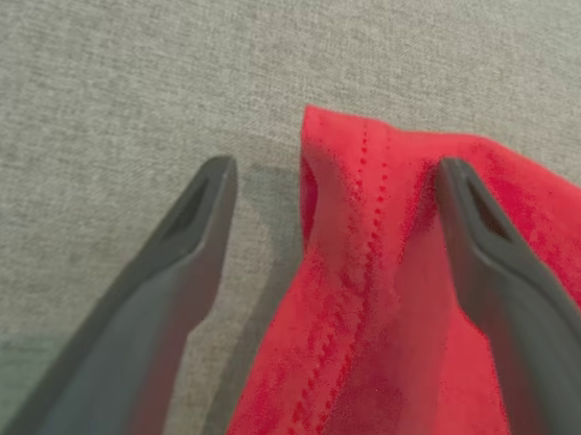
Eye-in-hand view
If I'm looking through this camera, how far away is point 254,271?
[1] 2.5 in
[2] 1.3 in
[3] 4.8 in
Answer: [3] 4.8 in
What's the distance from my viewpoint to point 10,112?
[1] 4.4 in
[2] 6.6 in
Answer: [1] 4.4 in
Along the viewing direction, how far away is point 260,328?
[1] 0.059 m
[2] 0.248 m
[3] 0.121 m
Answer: [3] 0.121 m
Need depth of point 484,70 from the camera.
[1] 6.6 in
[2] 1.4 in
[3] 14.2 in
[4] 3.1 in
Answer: [1] 6.6 in
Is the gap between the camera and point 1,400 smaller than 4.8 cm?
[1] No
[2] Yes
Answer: [1] No
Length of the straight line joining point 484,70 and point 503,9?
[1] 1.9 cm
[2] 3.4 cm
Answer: [2] 3.4 cm
